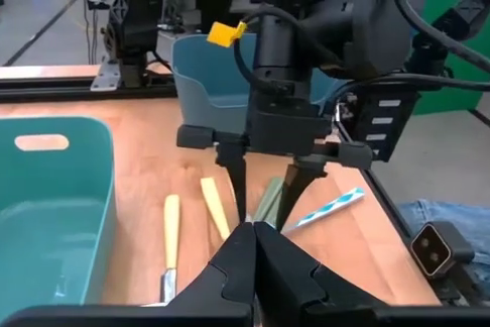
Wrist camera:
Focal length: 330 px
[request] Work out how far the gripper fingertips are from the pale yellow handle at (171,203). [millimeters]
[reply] 318 millimeters
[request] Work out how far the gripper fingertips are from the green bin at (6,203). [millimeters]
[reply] 404 millimeters
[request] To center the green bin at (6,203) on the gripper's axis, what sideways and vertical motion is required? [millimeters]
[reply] left by 278 millimeters / down by 104 millimeters
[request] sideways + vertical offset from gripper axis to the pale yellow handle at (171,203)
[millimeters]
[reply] left by 73 millimeters / down by 110 millimeters
